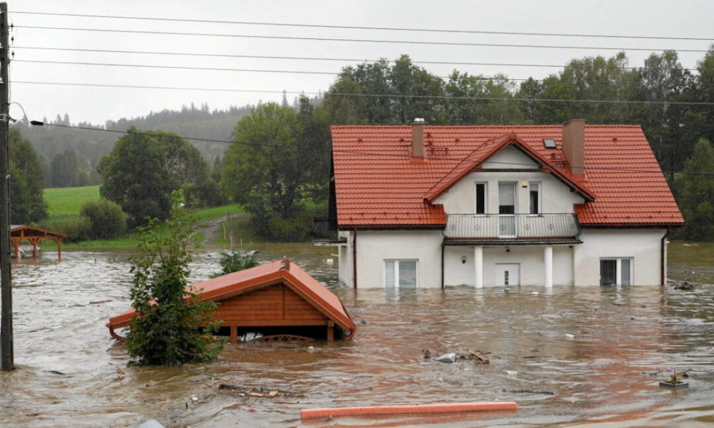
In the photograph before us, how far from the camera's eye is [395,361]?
17.8 meters

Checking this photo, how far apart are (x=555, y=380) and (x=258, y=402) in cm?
567

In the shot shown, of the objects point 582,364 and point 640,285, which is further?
point 640,285

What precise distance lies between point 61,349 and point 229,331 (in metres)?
4.05

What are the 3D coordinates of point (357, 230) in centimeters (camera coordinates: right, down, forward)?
(1, 67, 3328)

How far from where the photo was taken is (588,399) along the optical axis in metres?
13.9

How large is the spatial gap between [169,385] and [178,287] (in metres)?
2.23

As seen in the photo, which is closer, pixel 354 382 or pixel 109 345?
pixel 354 382

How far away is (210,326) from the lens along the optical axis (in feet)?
56.9

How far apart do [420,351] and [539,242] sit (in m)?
15.5

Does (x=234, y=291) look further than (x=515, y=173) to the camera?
No

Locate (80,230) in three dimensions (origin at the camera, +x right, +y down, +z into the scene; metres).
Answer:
(-26.10, 1.59, 79.44)

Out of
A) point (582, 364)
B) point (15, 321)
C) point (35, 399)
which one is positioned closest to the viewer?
point (35, 399)

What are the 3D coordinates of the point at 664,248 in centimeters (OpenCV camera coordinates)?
(1268, 143, 3478)

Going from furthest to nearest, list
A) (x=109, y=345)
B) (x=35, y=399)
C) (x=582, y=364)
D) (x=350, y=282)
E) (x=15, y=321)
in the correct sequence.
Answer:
1. (x=350, y=282)
2. (x=15, y=321)
3. (x=109, y=345)
4. (x=582, y=364)
5. (x=35, y=399)

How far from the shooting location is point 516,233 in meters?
33.9

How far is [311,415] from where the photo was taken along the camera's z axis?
1251 centimetres

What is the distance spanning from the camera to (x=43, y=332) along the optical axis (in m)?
23.2

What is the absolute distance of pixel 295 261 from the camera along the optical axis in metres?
51.1

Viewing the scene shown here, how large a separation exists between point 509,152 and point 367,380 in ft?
65.6

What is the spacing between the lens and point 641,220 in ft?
112

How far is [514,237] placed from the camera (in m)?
33.9

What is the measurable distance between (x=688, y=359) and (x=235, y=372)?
958cm
